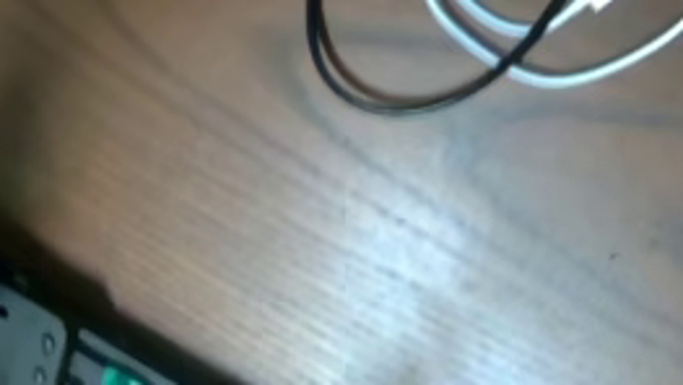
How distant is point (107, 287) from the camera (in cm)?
45.1

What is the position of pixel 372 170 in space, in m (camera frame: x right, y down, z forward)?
(0.014, -0.011, 0.381)

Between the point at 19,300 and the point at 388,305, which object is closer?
the point at 388,305

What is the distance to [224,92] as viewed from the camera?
401 millimetres

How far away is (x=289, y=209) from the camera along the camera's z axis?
0.400 meters

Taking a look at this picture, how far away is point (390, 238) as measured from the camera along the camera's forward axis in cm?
38.4

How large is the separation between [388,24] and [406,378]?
0.527 feet

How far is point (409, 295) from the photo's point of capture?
1.269 ft

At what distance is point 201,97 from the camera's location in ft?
1.334

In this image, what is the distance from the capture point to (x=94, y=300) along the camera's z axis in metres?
0.455

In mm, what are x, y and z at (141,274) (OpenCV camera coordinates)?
(-103, 41, 440)

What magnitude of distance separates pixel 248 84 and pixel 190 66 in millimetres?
32

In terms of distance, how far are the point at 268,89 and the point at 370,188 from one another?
2.60 inches

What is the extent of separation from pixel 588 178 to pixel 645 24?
0.215 ft

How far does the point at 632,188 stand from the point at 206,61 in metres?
0.201

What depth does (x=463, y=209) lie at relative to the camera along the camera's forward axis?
369mm

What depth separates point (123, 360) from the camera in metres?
0.431

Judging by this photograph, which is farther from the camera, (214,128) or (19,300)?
(19,300)

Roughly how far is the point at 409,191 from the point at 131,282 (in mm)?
161

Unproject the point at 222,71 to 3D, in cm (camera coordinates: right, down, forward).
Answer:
(-5.7, -5.8, 39.9)
